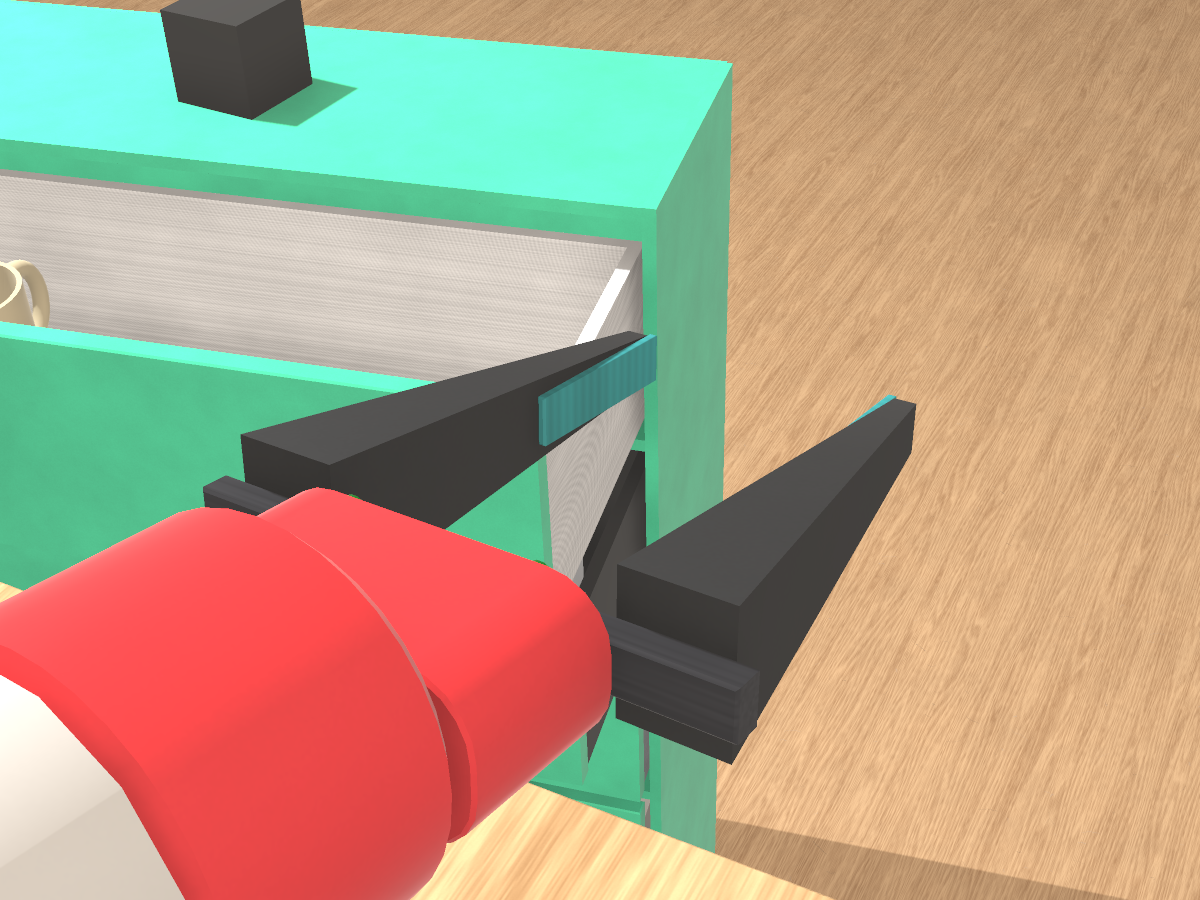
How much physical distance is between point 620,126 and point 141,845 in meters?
0.77

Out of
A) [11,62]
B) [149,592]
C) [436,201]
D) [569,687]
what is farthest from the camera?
[436,201]

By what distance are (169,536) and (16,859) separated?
5.0 centimetres

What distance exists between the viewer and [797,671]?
62.96 inches

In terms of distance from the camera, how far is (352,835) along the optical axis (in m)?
0.18

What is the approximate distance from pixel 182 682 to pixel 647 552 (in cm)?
7.3

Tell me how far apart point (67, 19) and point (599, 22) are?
6.619 ft

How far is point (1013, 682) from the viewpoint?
1.58 m

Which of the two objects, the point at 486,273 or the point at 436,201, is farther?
the point at 436,201

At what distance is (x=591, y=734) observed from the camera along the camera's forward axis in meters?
0.91

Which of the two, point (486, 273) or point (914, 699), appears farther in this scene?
point (914, 699)

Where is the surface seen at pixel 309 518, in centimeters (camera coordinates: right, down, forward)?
(-4.1, 1.0, 22.7)

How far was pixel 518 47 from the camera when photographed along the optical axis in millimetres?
991

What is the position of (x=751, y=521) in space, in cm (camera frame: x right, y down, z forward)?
(2.2, 1.0, 23.3)

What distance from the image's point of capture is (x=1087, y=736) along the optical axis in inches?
59.79

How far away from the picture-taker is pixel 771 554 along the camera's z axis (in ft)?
0.73

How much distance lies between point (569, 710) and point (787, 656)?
41 millimetres

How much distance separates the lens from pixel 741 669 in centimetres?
20.9

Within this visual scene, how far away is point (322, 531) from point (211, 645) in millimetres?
51

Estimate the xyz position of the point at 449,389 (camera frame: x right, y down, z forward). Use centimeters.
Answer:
(-2.6, -1.1, 27.8)

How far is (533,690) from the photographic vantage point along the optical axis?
20.1 centimetres

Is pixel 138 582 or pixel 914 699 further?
pixel 914 699

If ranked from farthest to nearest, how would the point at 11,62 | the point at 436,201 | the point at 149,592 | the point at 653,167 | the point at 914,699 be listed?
the point at 914,699 > the point at 436,201 > the point at 11,62 > the point at 653,167 > the point at 149,592
